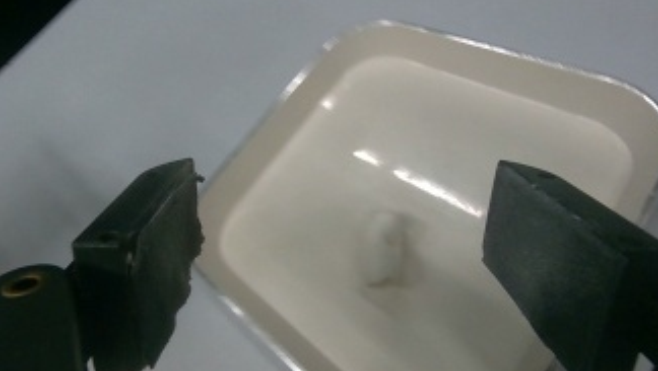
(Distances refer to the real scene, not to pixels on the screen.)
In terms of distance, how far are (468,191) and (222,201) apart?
0.11 metres

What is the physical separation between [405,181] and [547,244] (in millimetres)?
111

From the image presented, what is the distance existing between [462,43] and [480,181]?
63mm

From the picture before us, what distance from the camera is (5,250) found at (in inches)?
10.25

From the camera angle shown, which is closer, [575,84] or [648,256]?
[648,256]

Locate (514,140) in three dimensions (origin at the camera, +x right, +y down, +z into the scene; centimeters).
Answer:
(7.6, -1.9, 18.6)

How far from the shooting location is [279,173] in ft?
0.71

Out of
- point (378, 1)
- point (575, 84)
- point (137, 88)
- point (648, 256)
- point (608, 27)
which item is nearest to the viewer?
point (648, 256)

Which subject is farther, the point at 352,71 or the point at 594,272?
the point at 352,71

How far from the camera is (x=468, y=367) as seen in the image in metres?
0.15

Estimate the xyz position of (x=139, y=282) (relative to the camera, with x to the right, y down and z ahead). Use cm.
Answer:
(-3.0, 1.5, 6.7)

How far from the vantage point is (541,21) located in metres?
0.21

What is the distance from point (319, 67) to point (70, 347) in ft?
0.63

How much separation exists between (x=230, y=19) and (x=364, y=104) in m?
0.14

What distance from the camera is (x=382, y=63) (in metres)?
0.23

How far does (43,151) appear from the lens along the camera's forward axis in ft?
0.98

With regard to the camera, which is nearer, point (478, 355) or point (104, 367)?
point (104, 367)

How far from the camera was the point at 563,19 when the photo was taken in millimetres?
209

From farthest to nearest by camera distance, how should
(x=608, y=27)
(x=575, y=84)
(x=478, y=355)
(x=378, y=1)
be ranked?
(x=378, y=1) → (x=608, y=27) → (x=575, y=84) → (x=478, y=355)

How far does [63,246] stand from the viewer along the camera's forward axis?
24.5cm

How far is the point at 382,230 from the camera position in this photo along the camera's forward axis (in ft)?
0.60

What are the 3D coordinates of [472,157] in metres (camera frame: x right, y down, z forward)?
(0.059, -0.012, 0.189)
